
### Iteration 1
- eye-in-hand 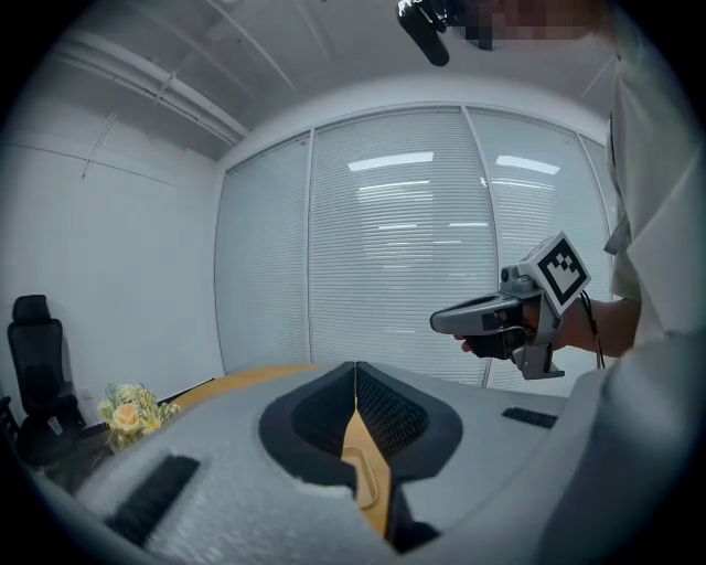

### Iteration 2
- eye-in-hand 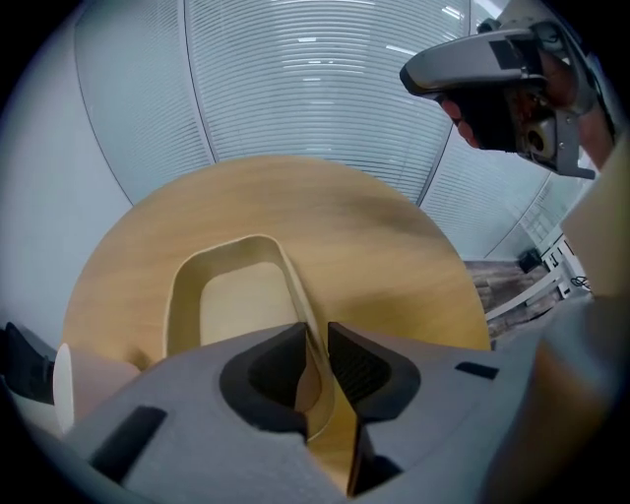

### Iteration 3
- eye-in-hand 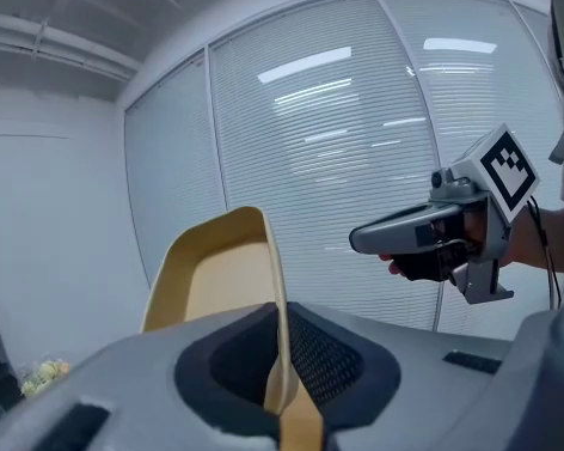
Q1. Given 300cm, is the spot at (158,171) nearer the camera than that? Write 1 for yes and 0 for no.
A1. 1

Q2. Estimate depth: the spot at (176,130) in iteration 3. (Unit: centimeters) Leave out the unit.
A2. 107.2

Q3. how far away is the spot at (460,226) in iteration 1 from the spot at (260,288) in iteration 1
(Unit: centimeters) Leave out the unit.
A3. 138.8

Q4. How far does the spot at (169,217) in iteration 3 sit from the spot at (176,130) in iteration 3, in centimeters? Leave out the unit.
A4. 63.1

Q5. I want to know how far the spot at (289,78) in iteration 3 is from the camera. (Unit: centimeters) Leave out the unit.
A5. 78.2

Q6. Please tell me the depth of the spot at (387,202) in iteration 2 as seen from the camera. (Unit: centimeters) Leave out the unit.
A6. 29.0

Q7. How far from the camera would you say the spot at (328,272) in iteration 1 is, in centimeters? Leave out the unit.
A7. 100.8

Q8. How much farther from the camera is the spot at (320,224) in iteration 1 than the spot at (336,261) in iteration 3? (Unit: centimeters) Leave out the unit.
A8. 14.0

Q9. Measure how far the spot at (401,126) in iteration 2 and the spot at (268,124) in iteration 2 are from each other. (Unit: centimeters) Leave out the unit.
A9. 55.6

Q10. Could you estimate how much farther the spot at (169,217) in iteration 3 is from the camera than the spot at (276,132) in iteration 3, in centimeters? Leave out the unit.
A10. 35.8

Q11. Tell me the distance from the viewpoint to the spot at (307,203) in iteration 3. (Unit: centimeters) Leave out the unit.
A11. 87.8

